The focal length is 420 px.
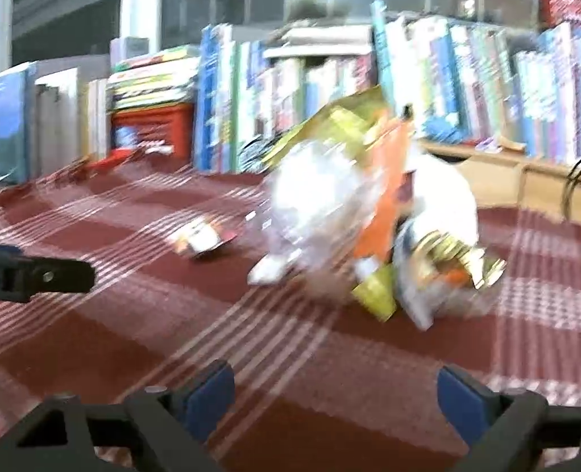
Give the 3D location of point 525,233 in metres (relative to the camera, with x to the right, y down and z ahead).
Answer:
(0.304, -0.008, 0.491)

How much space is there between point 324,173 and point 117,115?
2.355 feet

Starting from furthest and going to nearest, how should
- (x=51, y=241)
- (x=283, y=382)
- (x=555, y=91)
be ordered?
1. (x=555, y=91)
2. (x=51, y=241)
3. (x=283, y=382)

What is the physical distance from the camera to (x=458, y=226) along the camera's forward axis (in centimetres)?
38.5

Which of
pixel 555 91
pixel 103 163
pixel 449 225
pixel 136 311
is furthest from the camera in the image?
pixel 103 163

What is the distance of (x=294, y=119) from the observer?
0.787 m

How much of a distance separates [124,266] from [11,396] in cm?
19.2

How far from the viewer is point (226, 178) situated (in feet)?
2.426

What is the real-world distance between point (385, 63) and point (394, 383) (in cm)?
60.1

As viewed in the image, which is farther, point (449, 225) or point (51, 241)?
point (51, 241)

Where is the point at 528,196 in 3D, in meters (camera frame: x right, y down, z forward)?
(0.371, -0.068, 0.589)

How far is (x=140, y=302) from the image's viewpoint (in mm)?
342

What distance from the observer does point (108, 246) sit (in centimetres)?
45.9

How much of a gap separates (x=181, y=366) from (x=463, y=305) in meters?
0.229

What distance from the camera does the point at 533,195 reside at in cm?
58.5

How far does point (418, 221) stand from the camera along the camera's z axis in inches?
14.06

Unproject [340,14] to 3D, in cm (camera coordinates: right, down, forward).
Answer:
(10.9, -54.7, 93.7)

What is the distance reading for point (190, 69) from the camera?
0.796 meters

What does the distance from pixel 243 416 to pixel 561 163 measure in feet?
1.996

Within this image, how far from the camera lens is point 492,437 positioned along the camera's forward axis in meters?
0.065

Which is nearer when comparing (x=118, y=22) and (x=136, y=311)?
(x=136, y=311)

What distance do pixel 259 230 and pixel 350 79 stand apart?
1.301 ft

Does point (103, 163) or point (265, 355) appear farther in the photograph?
point (103, 163)
